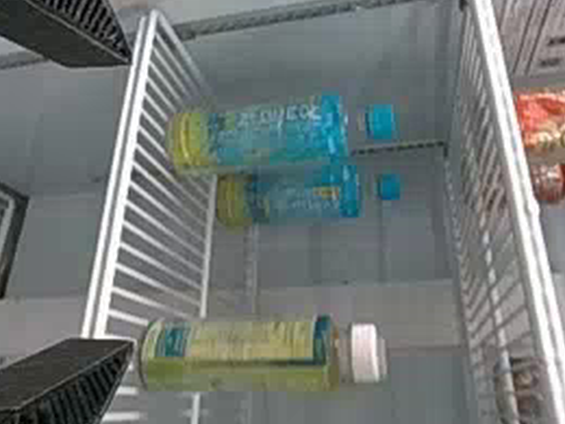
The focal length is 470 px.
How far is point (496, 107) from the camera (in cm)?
31.4
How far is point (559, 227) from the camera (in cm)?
63.7
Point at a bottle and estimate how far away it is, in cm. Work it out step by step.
Position in the image: (294, 355)
Edge pixels: (261, 320), (261, 390)
Size in the image = 390 - 320 = 70 px
Actual size ≈ 5.0 cm
Depth = focal length * actual size / size in the image = 470 * 5.0 / 70 = 33.6 cm
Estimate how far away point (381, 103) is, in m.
0.583
